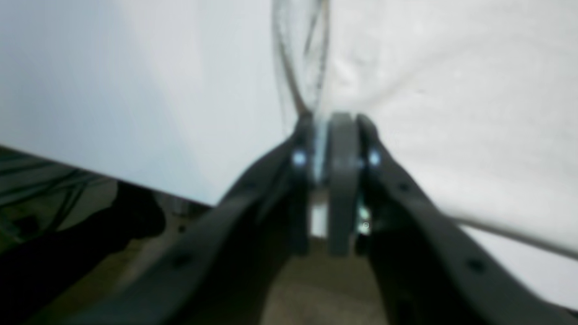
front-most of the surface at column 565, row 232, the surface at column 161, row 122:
The surface at column 565, row 232.
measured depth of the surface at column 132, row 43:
12 cm.
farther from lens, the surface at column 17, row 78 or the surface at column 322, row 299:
The surface at column 322, row 299.
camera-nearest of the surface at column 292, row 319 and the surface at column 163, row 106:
The surface at column 163, row 106.
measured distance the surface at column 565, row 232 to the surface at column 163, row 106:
14 cm.
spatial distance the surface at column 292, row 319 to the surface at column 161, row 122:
86 cm.
